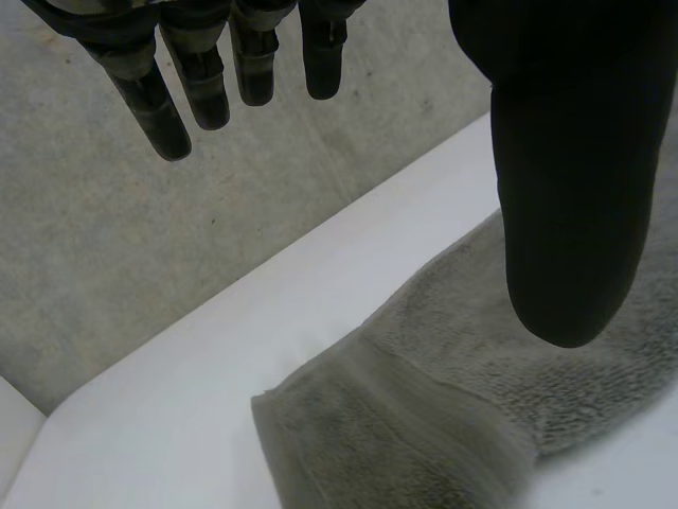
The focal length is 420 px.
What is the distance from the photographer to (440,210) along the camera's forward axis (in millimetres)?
491

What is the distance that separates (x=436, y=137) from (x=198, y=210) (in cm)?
43.6

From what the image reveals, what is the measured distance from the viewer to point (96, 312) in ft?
1.996

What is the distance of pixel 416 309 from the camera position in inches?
13.19

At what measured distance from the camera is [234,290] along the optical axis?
637mm

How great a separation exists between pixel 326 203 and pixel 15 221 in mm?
442

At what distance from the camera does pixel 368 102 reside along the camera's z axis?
0.696 m

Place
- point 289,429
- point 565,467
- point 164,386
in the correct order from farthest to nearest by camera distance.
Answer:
point 164,386
point 289,429
point 565,467

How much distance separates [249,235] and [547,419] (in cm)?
53.9

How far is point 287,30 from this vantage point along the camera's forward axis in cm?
62.7

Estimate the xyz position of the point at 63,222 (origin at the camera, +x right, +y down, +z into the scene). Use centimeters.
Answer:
(-38.3, -5.0, 57.1)

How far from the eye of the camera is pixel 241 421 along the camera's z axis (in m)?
0.336

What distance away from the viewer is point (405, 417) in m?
0.248

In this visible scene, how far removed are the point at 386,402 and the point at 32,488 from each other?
416 millimetres

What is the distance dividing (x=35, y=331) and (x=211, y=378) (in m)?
0.340

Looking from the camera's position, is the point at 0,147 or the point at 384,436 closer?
the point at 384,436

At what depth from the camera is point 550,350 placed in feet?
0.774

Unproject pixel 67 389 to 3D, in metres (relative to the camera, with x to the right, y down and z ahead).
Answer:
(-0.406, 0.196, 0.614)

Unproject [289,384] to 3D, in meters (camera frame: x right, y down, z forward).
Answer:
(-0.042, 0.105, 0.345)

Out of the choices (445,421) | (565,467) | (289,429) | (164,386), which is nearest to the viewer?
(565,467)

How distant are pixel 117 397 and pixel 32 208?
279mm

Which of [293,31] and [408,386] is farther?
[293,31]
